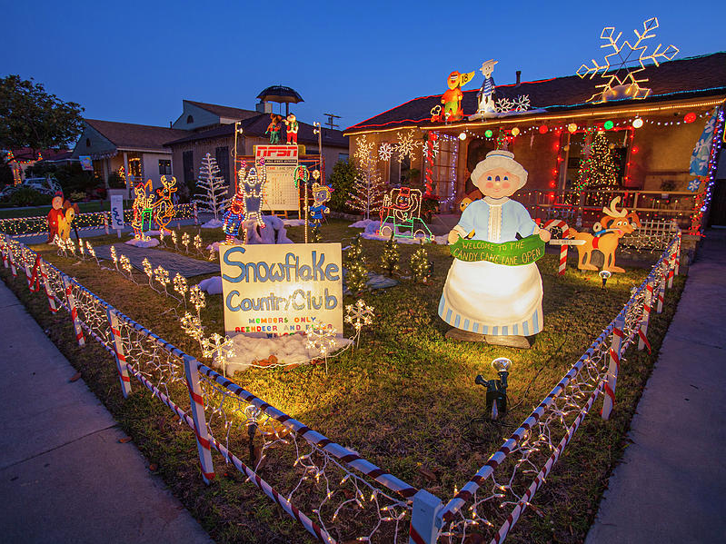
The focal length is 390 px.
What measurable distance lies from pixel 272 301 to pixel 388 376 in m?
1.59

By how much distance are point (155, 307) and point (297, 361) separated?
3.40m

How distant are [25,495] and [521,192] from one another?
16897 millimetres

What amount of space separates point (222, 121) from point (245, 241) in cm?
1871

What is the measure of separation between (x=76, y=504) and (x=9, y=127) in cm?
2588

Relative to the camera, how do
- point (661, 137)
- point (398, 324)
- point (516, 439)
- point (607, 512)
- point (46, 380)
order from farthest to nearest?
point (661, 137) → point (398, 324) → point (46, 380) → point (607, 512) → point (516, 439)

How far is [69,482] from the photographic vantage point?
2863mm

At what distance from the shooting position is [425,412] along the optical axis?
3.68 metres

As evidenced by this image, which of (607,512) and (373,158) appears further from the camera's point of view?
(373,158)

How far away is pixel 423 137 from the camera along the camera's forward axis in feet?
52.5

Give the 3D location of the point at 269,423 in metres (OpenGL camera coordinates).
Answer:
(-0.83, -1.34, -3.50)

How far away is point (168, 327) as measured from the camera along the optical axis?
5.71 m

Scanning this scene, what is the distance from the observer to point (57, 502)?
269cm

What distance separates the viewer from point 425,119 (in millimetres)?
16084

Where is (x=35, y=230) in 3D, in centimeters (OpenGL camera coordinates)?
(-1331, 170, -1609)

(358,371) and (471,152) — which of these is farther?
(471,152)

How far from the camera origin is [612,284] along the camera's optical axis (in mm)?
8013

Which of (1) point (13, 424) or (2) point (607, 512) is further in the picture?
(1) point (13, 424)

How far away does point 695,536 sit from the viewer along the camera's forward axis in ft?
7.94

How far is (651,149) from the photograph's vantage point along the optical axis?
1390 centimetres

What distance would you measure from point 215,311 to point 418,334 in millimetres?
3279

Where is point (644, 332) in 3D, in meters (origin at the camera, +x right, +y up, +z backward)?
(3.47, -0.75, -4.84)

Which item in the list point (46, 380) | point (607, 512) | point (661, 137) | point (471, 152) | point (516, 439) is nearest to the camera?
point (516, 439)
